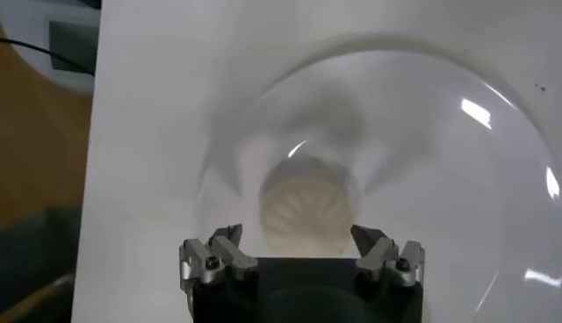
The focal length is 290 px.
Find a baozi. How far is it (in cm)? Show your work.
Pixel: (307, 206)
Opposite edges: (261, 216), (352, 216)
Span in the image = 352 - 261 = 91 px
True span ≈ 8.1 cm
Distance from the camera = focal length · true span / span in the image = 290 · 8.1 / 91 = 25.8 cm
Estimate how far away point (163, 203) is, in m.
0.269
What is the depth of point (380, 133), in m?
0.252
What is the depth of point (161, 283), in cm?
27.5
